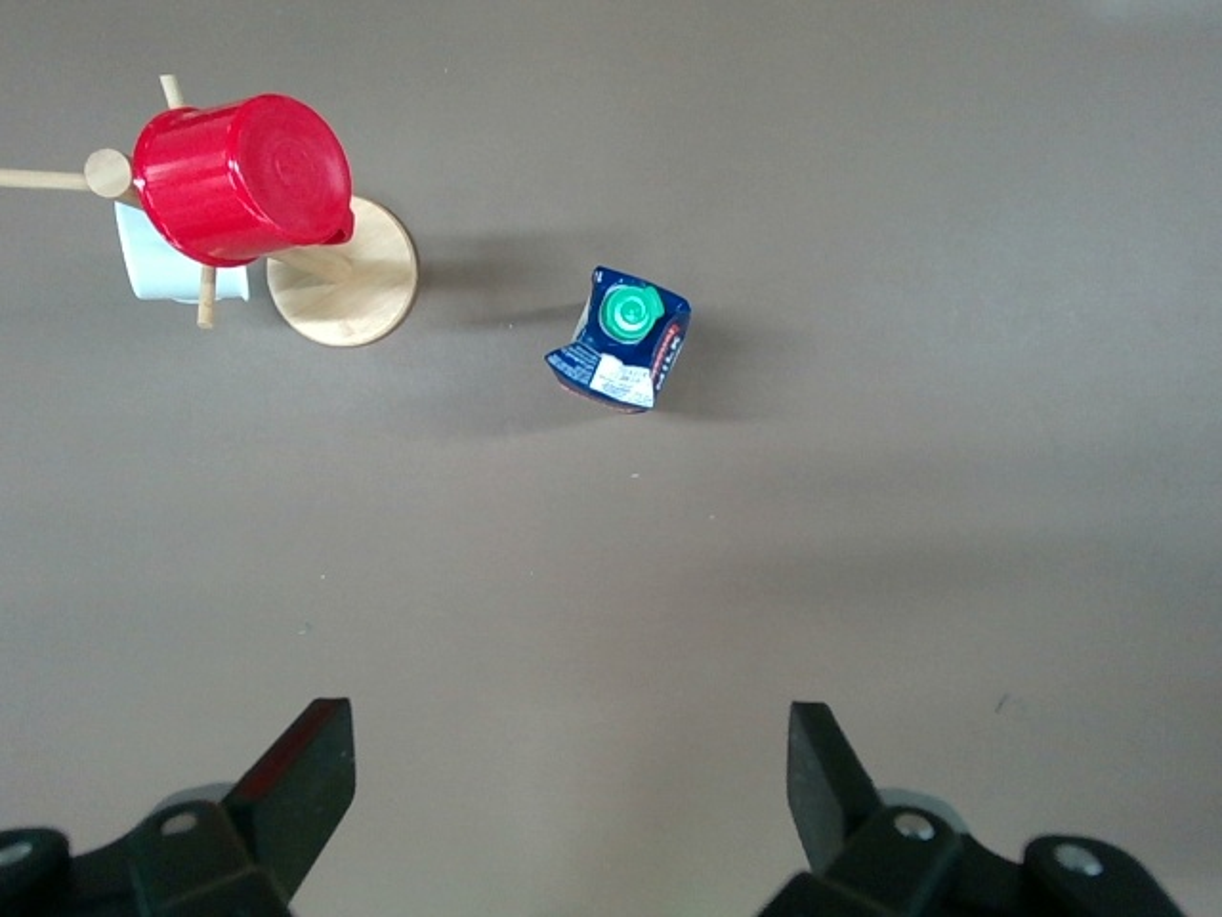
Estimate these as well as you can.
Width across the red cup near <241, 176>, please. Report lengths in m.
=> 0.100 metres.
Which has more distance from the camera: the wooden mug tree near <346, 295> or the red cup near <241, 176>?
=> The wooden mug tree.
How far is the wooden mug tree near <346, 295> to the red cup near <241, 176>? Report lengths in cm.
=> 27.5 centimetres.
